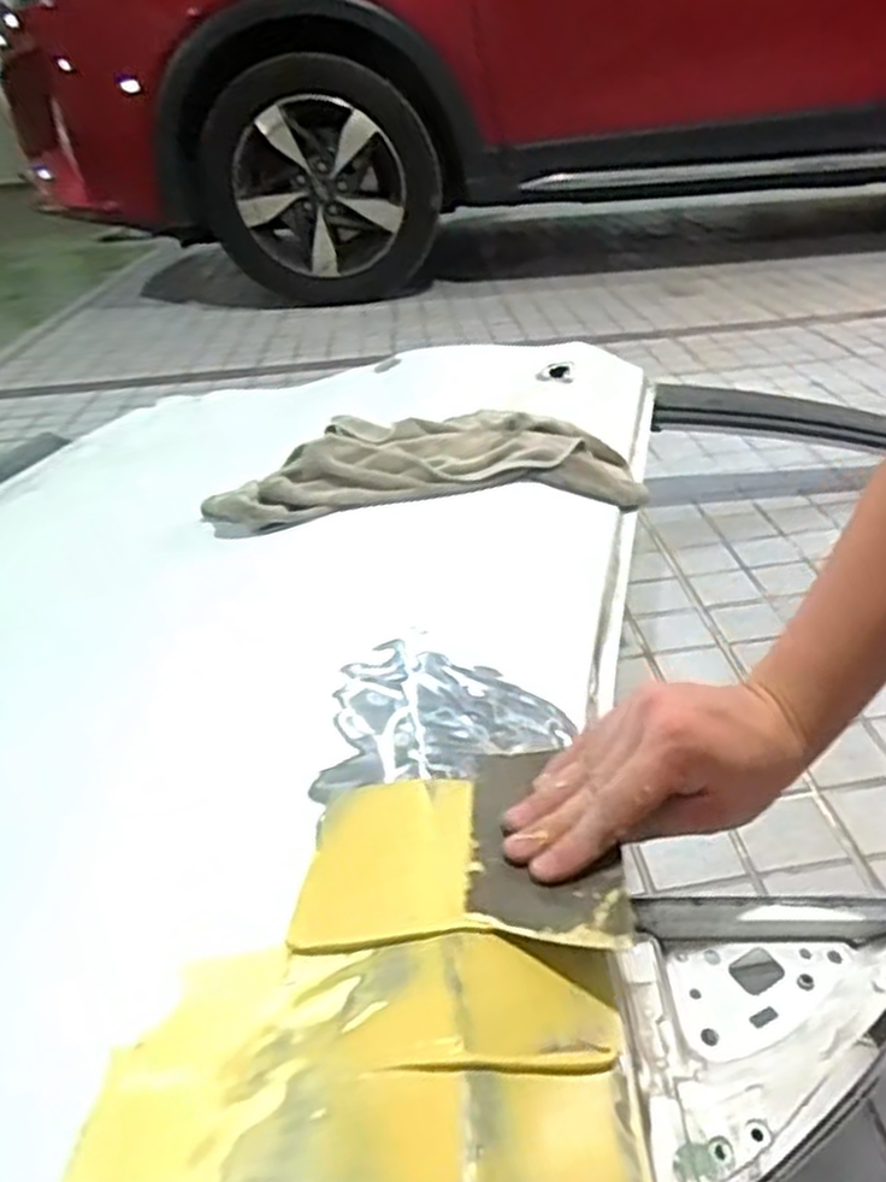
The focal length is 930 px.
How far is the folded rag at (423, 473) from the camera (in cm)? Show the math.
Opposite edges: (200, 511), (643, 484)
Actual size ≈ 37.7 cm
Size in pixels = √((643 - 200)² + (511 - 484)²) = 444 px
Depth = focal length × actual size / size in pixels = 930 × 37.7 / 444 = 79.0 cm
